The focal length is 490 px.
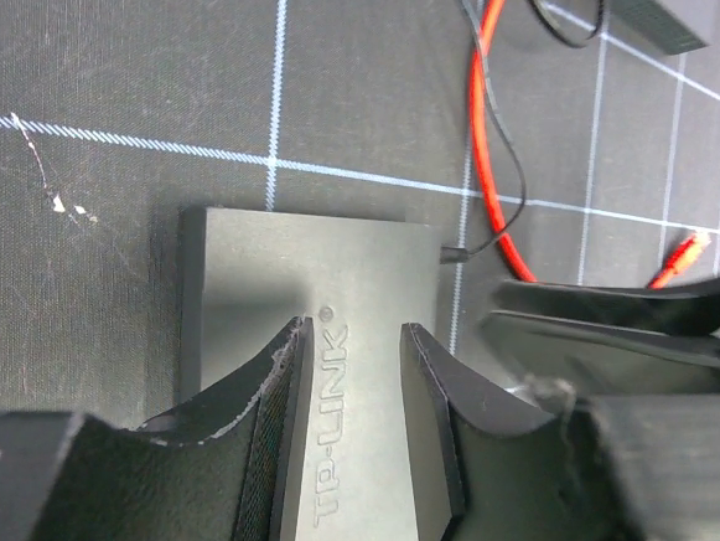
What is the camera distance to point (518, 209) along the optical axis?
0.267 meters

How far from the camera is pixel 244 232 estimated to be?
160 millimetres

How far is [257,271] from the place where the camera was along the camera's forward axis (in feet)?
0.538

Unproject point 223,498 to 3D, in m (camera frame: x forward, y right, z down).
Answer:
(0.056, -0.016, 0.027)

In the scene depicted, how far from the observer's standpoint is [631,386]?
0.174 meters

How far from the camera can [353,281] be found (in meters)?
0.183

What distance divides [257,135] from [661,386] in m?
0.172

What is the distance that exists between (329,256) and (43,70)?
104 millimetres

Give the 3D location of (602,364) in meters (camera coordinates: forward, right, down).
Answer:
(0.177, 0.090, 0.035)

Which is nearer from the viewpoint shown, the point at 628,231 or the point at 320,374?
the point at 320,374

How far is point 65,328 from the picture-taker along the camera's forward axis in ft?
0.504

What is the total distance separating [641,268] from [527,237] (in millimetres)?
133

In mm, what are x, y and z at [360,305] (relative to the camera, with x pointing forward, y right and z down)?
(186, 0, 13)

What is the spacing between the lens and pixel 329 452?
18.4 cm

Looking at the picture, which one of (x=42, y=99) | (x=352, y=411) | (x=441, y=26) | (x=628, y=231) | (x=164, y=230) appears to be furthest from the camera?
(x=628, y=231)

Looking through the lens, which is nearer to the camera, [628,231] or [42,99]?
[42,99]

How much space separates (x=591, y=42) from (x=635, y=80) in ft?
0.174

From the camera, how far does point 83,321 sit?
0.156 m

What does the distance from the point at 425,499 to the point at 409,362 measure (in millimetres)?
35

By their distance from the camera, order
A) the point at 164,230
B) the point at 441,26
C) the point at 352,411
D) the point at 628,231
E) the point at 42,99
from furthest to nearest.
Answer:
the point at 628,231
the point at 441,26
the point at 352,411
the point at 164,230
the point at 42,99

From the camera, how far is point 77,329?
15.6cm

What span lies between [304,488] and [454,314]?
0.113 m

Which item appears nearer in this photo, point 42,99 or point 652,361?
point 42,99
